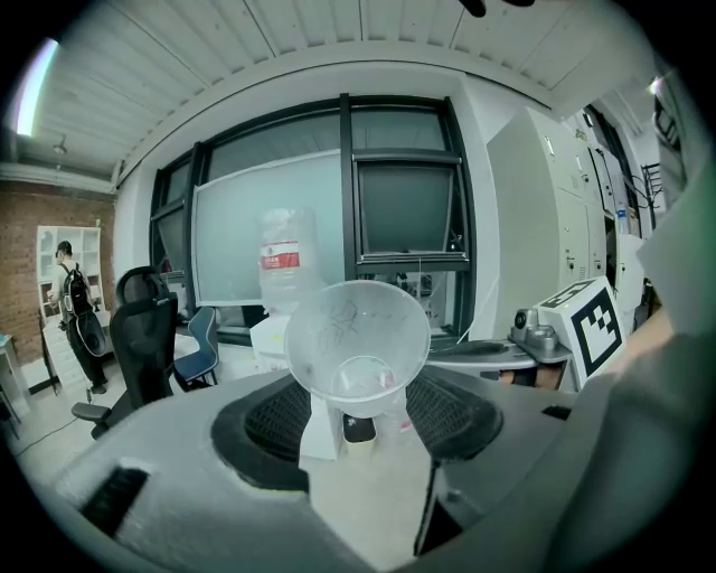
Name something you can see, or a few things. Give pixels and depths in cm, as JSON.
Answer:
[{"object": "cup", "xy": [359, 336], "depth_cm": 10.7}]

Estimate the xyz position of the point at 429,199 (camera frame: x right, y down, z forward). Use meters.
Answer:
(0.588, -0.697, 1.247)

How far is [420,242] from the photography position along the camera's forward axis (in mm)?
1353

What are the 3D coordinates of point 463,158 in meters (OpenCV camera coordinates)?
(0.820, -0.976, 0.998)

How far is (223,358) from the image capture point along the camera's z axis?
3.665ft

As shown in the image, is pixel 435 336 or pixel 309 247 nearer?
pixel 309 247

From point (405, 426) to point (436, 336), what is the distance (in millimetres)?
849

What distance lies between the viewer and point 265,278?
2.030ft

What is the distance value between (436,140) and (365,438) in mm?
2243

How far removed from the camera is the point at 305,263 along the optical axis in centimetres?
65.2

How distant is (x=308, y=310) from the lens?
96mm

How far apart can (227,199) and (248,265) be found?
2.283 ft

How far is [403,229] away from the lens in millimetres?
1325

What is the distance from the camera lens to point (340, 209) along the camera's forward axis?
1195mm

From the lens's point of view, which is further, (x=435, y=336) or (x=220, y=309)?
(x=220, y=309)

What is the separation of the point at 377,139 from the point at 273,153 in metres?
0.961

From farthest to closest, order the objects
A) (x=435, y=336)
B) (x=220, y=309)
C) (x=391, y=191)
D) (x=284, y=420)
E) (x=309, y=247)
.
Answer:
(x=220, y=309)
(x=435, y=336)
(x=391, y=191)
(x=309, y=247)
(x=284, y=420)

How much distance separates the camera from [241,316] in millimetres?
1643
